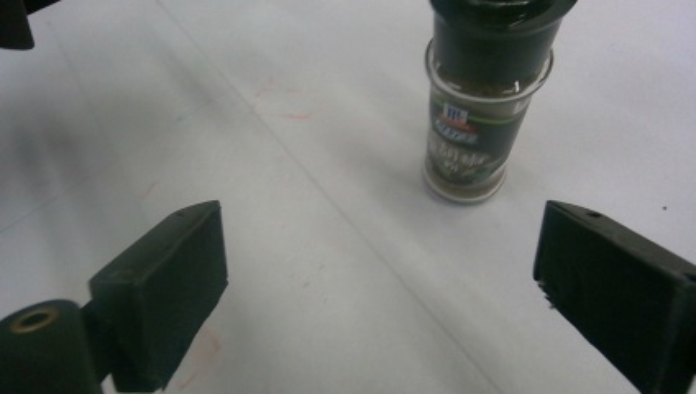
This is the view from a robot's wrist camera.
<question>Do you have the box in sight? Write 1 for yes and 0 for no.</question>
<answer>0</answer>
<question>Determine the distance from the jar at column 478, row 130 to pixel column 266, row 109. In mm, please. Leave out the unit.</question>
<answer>150</answer>
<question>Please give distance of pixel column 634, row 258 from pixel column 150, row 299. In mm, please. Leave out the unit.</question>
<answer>88</answer>
